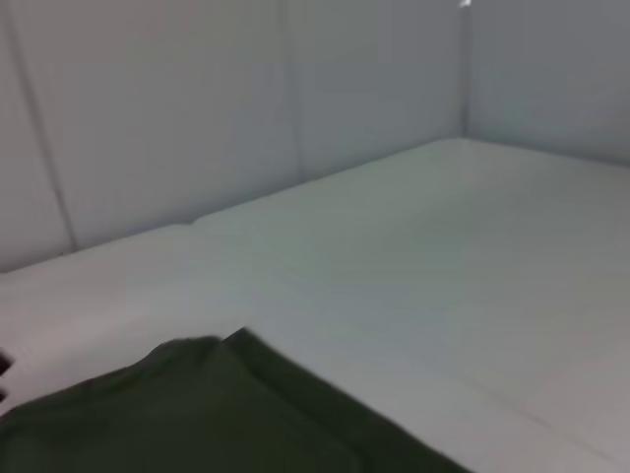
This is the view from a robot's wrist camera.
Relative to the camera, the shirt at [218, 415] sits at a depth of 18.1 inches.
Of point [131, 114] and point [522, 126], the one farther from the camera is point [522, 126].
The depth of point [254, 359] is 20.8 inches.
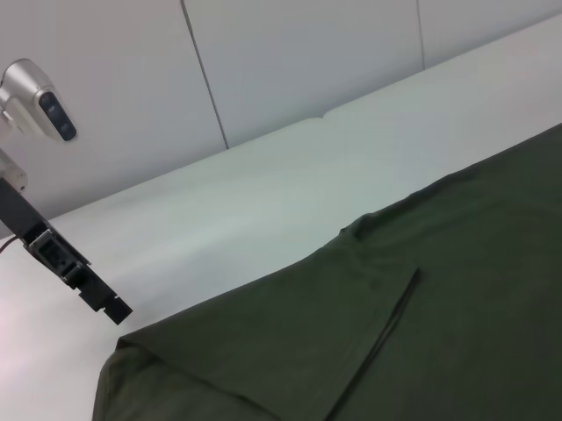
Relative to the camera, the shirt at [422, 333] sits at a depth of 15.5 inches.
Of the pale panelled wall at [289, 61] and point [296, 250], the one farther from the camera is the pale panelled wall at [289, 61].
The depth of point [354, 313] is 16.9 inches.
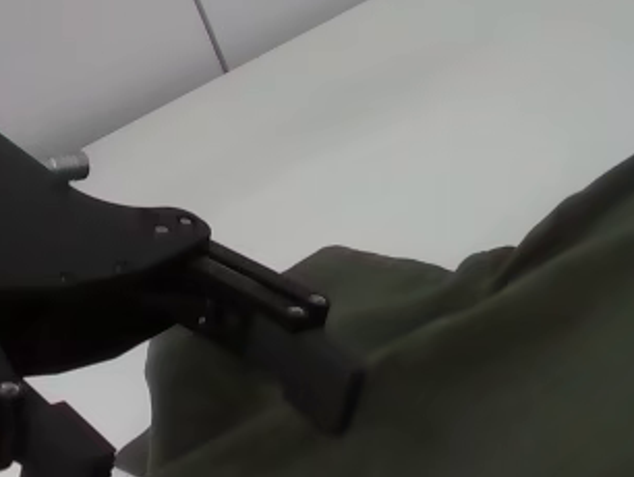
Relative to the camera, point [127, 119] sits at a depth of 33.6 inches.
Of point [202, 1] and the cloth at [608, 432], the one farther from the camera is point [202, 1].
The depth of point [264, 121] is 29.7 inches.
